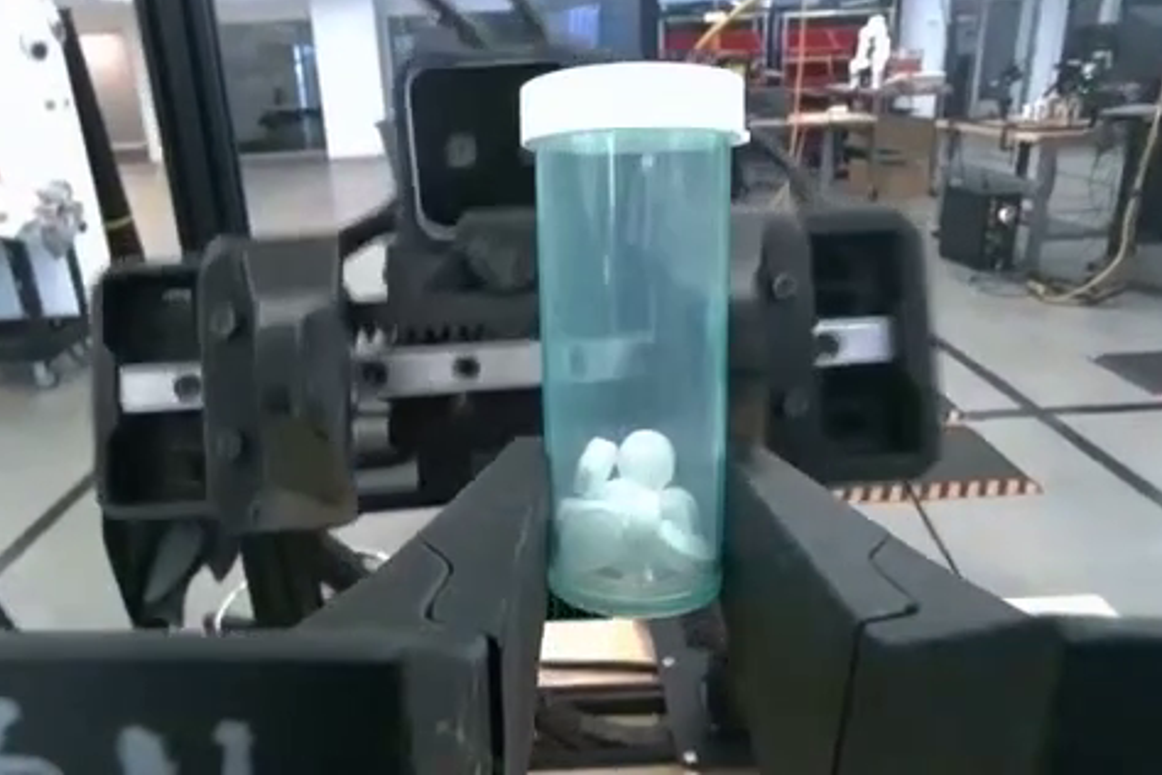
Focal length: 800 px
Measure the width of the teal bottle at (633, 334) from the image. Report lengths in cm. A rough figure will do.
2
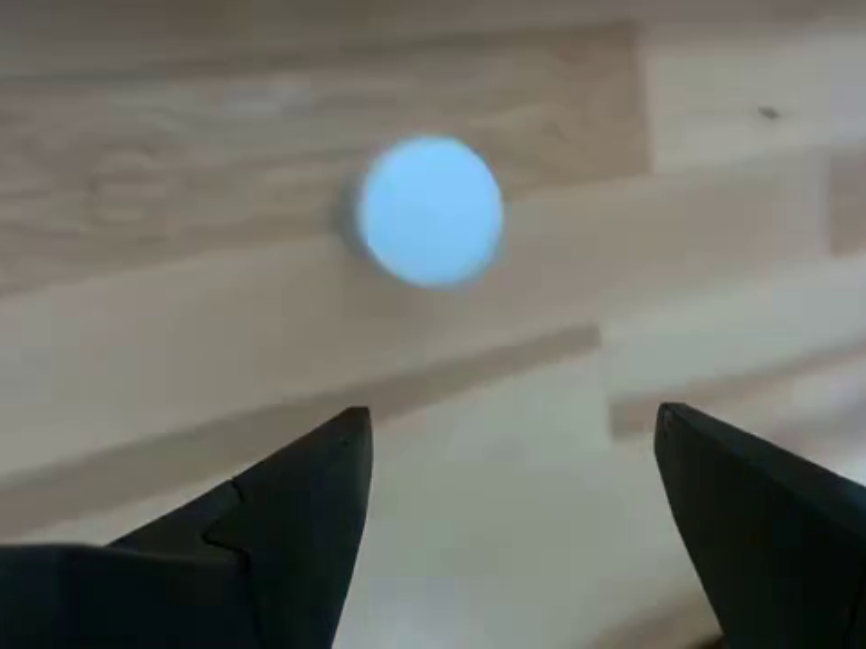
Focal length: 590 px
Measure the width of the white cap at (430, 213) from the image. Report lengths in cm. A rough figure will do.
3
